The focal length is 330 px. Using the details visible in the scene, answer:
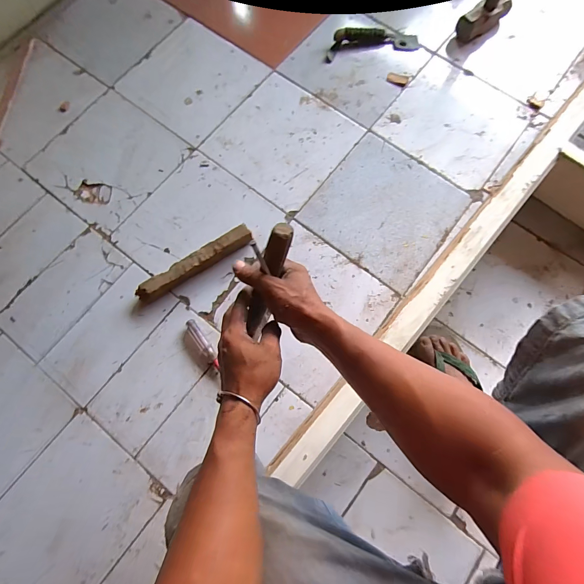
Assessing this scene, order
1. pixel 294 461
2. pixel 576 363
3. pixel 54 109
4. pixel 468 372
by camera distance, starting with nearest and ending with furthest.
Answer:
1. pixel 576 363
2. pixel 294 461
3. pixel 468 372
4. pixel 54 109

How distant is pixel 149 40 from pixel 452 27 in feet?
2.815

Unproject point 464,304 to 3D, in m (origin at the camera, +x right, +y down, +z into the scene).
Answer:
(0.390, 0.027, 0.749)

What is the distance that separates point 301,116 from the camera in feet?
2.856

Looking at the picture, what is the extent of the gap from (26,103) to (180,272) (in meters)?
0.664

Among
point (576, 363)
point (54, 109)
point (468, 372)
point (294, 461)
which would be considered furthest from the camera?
point (54, 109)

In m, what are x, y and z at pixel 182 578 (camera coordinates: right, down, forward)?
(-0.092, 0.240, 0.277)

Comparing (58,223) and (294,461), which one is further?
(58,223)

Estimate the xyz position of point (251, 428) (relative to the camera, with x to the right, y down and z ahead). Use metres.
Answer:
(-0.044, 0.147, 0.354)

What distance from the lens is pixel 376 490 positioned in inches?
26.30

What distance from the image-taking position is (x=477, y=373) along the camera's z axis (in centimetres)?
69.6

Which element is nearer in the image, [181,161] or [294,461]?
[294,461]

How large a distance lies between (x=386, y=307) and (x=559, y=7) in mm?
1017

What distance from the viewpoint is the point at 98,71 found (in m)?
0.911

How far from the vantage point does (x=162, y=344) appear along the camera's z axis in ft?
2.380

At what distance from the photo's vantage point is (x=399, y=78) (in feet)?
2.952

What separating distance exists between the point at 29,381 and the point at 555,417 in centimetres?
89.2

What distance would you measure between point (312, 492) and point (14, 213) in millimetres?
934

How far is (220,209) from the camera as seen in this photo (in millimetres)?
811

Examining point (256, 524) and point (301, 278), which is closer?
point (256, 524)

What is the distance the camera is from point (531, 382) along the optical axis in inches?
14.41

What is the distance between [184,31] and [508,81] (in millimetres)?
907

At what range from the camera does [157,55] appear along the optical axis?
3.062ft
